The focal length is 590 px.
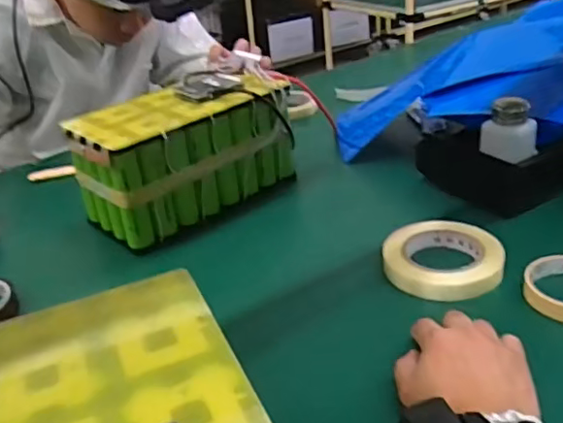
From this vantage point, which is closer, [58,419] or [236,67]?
[58,419]

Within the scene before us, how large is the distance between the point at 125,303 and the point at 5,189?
732 millimetres

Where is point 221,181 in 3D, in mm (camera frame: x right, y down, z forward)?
(-78, -39, 777)

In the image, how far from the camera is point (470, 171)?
724mm

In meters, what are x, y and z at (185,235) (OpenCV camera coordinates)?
(-0.127, 0.032, 0.791)

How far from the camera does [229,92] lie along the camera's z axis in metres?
0.77

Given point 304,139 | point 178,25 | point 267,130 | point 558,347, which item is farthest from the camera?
point 178,25

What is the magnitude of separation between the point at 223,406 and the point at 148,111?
51.3 centimetres

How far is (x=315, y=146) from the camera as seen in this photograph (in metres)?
0.94

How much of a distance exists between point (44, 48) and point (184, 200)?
0.47 meters

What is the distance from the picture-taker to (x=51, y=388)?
33.2cm

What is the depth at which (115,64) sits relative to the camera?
1.10 metres

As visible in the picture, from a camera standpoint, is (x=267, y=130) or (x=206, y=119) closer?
(x=206, y=119)

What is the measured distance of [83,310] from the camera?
391 mm

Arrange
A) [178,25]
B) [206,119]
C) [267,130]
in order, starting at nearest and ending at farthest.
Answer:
[206,119], [267,130], [178,25]

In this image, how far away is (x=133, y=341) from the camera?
363 millimetres

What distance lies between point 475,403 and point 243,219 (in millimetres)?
475

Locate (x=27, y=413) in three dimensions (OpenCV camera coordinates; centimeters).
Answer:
(-13.5, 10.7, 31.5)

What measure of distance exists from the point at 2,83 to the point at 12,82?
0.01 m

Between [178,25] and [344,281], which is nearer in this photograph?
[344,281]

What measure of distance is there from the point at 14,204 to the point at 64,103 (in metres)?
0.20

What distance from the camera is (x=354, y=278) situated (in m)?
0.64

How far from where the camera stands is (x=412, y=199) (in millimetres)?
867
